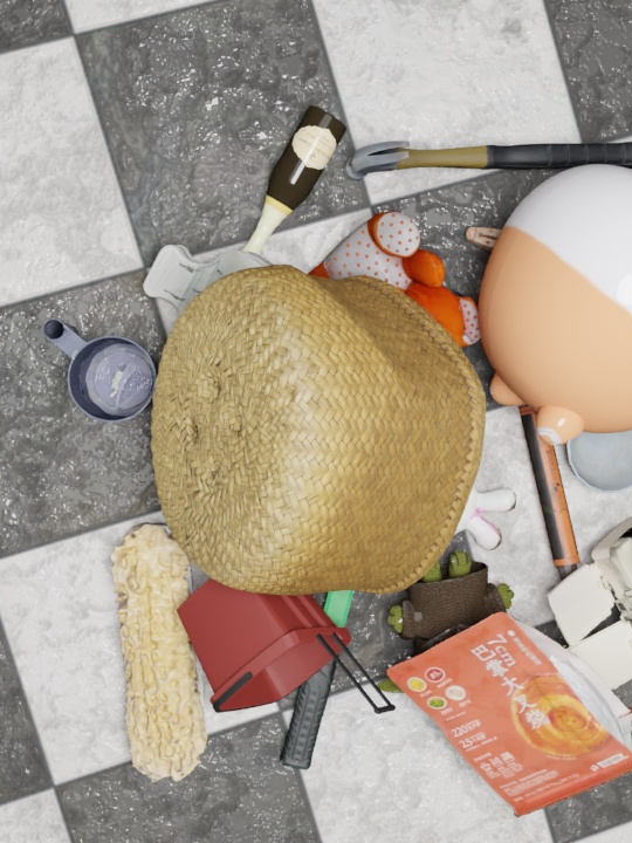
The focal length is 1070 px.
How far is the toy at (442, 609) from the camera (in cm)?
115.5
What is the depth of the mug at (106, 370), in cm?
108.1
